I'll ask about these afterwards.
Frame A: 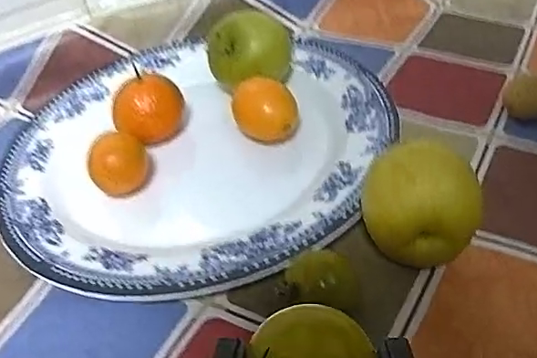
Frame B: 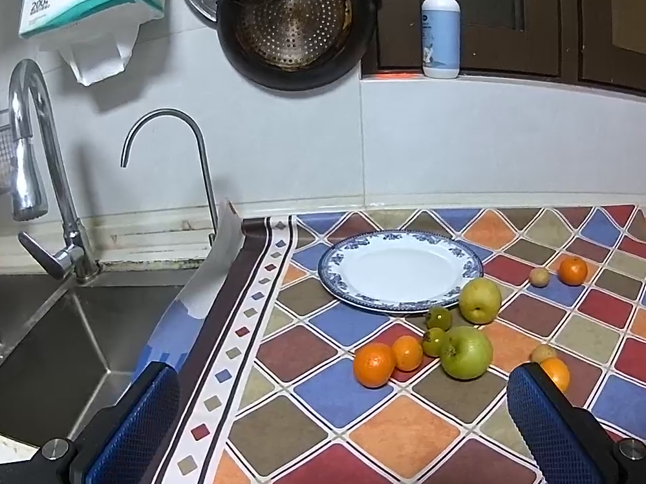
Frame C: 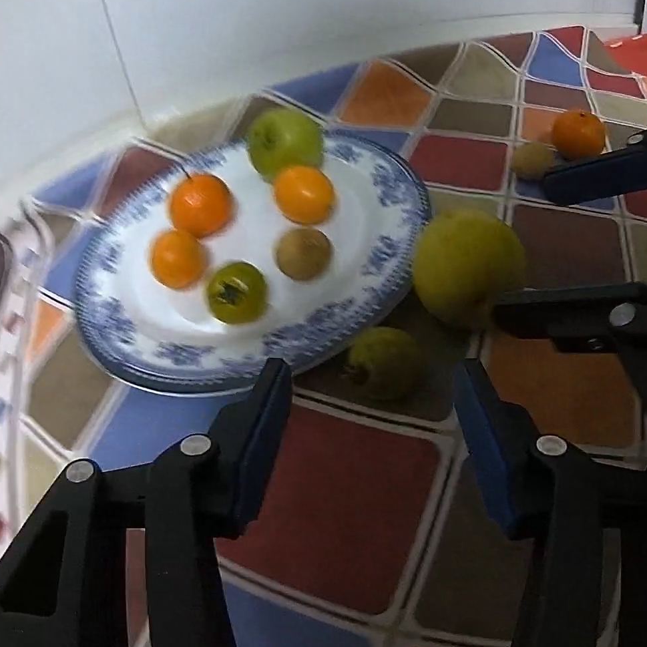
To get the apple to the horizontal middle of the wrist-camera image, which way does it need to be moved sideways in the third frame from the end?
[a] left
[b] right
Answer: [a]
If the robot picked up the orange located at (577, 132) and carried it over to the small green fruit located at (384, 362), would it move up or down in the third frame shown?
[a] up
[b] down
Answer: [b]
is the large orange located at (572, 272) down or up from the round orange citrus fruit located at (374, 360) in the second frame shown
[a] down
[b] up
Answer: [b]
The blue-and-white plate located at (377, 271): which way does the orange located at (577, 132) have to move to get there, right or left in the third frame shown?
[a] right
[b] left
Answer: [b]
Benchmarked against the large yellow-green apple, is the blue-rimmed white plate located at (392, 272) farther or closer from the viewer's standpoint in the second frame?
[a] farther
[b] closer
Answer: [a]
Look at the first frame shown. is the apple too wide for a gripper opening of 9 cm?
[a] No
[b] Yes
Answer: [a]
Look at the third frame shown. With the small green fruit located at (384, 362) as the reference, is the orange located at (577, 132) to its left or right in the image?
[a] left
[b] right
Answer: [b]
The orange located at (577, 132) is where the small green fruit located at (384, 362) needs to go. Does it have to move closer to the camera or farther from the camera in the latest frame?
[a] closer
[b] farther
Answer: [b]
